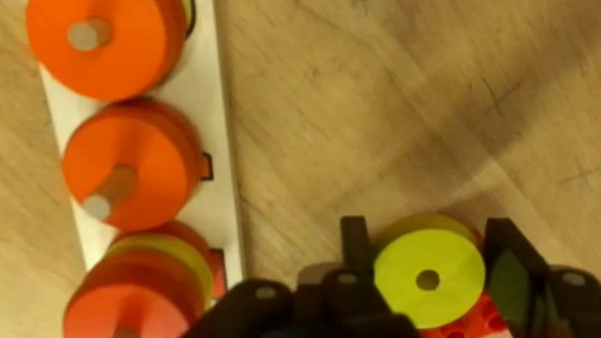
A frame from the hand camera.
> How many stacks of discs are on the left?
Three stacks
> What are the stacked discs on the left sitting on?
A pale board with pegs
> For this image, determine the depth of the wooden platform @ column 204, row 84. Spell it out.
Seventeen centimetres.
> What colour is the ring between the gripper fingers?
The ring is yellow.
